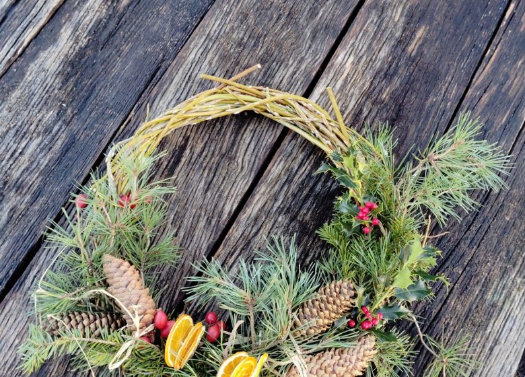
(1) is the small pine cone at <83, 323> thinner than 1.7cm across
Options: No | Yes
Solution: No
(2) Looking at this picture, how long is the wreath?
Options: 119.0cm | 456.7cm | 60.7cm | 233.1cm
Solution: 60.7cm
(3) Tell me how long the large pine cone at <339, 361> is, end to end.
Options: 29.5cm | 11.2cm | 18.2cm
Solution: 11.2cm
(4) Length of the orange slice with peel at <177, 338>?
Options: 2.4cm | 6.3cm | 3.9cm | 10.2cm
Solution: 6.3cm
